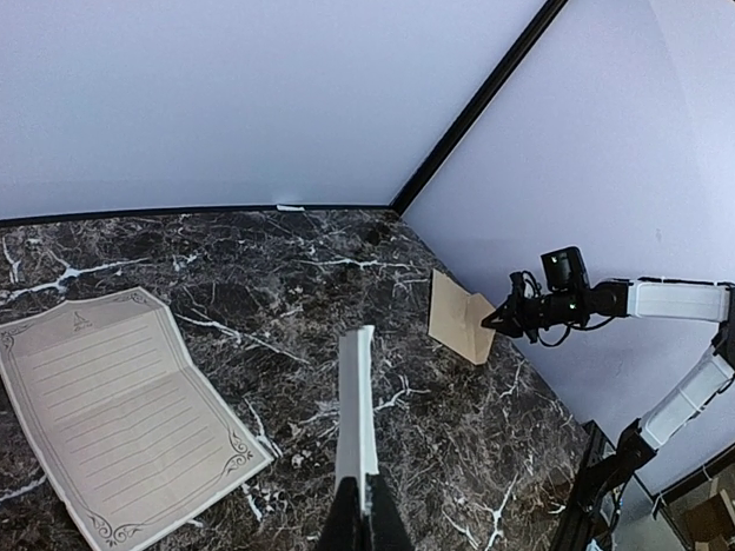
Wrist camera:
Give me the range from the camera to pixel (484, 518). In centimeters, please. 44.5
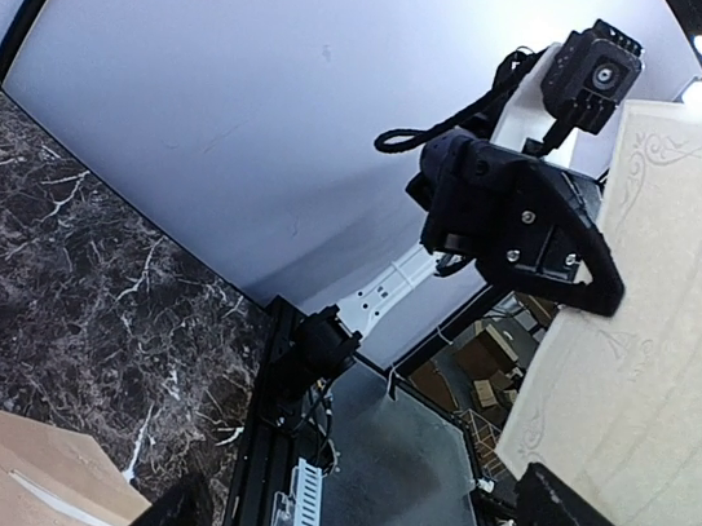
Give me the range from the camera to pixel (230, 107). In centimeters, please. 68.4
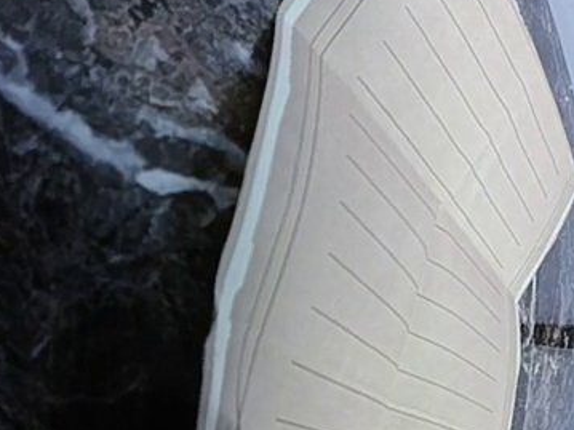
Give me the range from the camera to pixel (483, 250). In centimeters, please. 20.0
